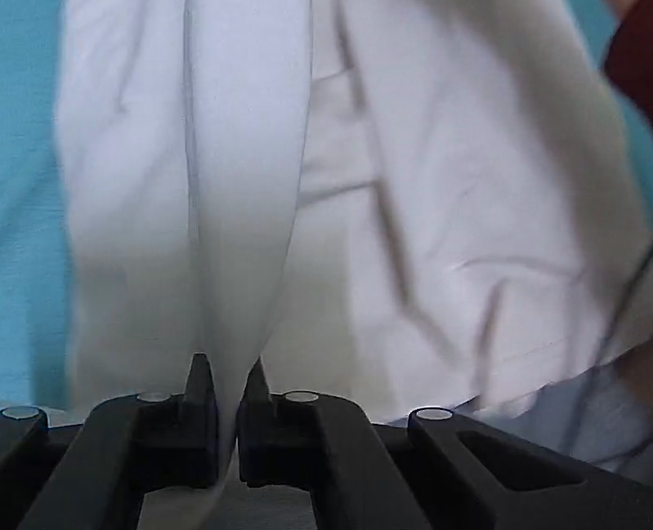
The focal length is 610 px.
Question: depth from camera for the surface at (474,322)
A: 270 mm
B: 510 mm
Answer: A

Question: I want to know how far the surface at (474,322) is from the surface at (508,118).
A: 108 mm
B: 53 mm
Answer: A

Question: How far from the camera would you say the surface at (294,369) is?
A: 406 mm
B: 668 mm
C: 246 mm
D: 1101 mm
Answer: C

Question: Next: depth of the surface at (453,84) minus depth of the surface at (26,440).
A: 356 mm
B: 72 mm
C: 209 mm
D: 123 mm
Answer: C

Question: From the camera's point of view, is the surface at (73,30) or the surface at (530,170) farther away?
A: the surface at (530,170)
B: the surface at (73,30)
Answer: A

